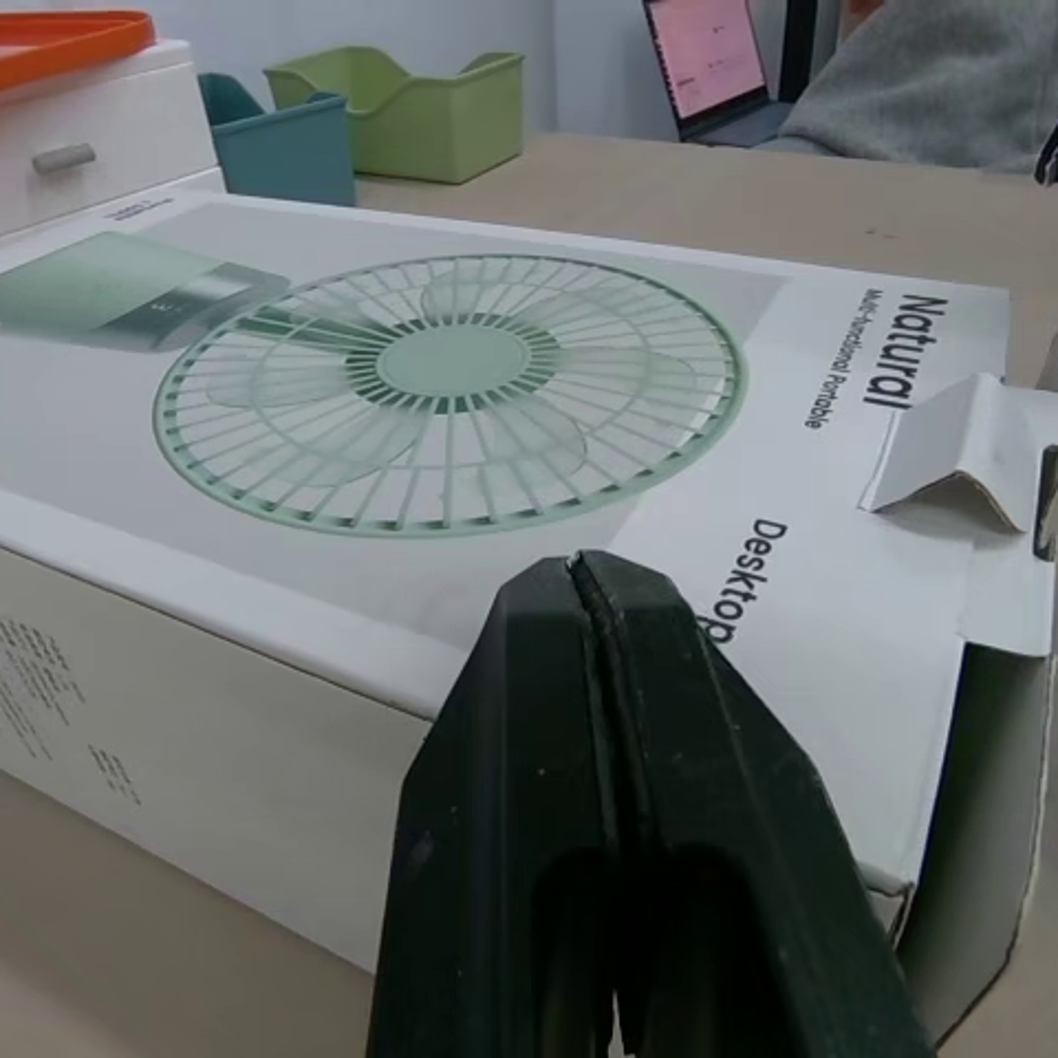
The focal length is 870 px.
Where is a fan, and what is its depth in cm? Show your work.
Position in the image: (490, 391)
Edge pixels: (156, 430), (741, 361)
Apparent size = √((741 - 156)² + (430 - 361)²) = 589 px
Real size ≈ 10.8 cm
Depth = focal length × real size / apparent size = 870 × 10.8 / 589 = 16.0 cm
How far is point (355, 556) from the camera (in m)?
0.123
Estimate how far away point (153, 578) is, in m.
0.120
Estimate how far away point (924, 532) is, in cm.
12.3
